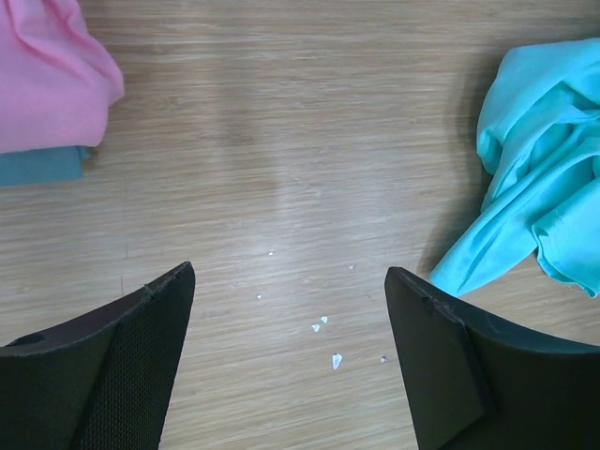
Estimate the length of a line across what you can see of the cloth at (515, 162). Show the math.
Physical size ≈ 17.5 cm
Opposite edges: (515, 49), (515, 264)
Size in pixels = 264 - 49 = 215 px
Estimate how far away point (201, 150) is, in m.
0.265
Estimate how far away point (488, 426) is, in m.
0.073
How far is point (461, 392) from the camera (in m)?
0.083
